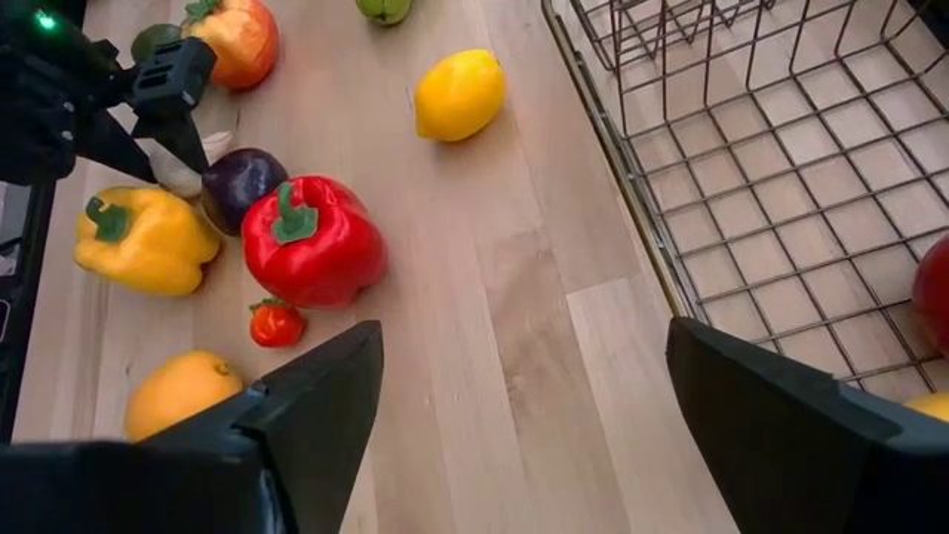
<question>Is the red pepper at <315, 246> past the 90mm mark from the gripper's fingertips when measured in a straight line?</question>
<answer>Yes</answer>
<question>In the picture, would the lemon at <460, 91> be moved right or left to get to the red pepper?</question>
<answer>Left</answer>
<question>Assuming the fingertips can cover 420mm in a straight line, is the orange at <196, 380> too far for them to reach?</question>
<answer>No</answer>
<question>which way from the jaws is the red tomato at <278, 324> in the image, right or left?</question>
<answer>Left</answer>
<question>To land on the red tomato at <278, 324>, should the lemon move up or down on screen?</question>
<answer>Down</answer>
